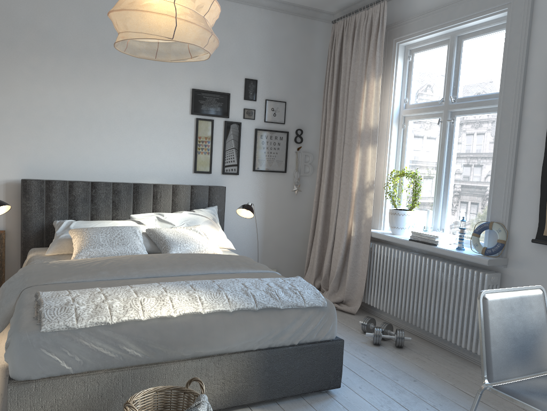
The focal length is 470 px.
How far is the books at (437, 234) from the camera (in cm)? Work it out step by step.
Endpoints: (411, 234), (458, 236)
True span ≈ 35.1 cm
Span in pixels = √((458 - 411)² + (236 - 234)²) = 47 px
Depth = focal length · true span / span in pixels = 470 · 35.1 / 47 = 351.0 cm
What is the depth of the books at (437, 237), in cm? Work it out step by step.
Endpoints: (411, 233), (458, 237)
True span ≈ 35.5 cm
Span in pixels = √((458 - 411)² + (237 - 233)²) = 47 px
Depth = focal length · true span / span in pixels = 470 · 35.5 / 47 = 355.0 cm
